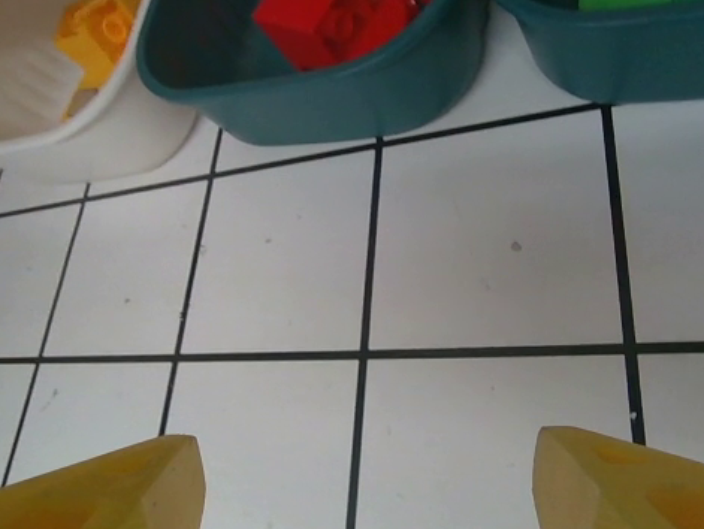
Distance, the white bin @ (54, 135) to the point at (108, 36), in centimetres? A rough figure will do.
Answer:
11 cm
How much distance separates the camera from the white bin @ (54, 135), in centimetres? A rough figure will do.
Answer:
29 cm
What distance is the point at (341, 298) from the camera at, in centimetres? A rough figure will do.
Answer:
26 cm
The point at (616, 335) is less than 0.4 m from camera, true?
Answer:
yes
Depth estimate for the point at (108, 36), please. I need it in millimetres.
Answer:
359 mm
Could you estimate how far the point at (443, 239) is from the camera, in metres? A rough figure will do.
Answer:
0.25 m
